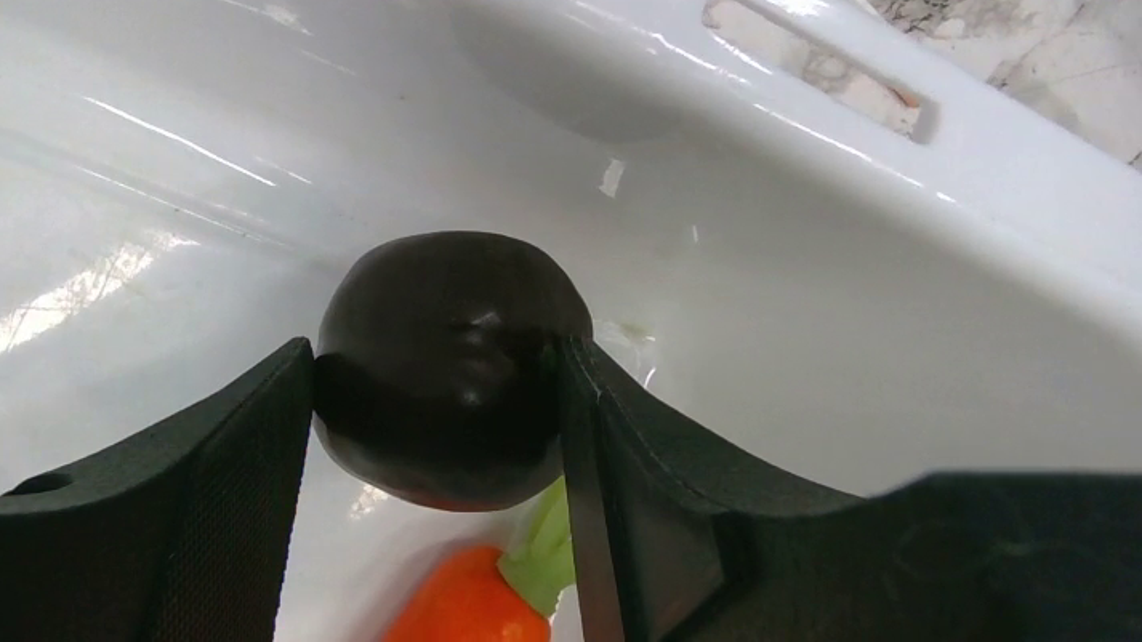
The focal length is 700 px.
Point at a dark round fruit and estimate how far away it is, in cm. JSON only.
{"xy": [452, 362], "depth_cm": 13.7}
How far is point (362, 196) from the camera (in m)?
0.219
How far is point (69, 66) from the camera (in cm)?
20.0
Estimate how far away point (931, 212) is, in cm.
9.7
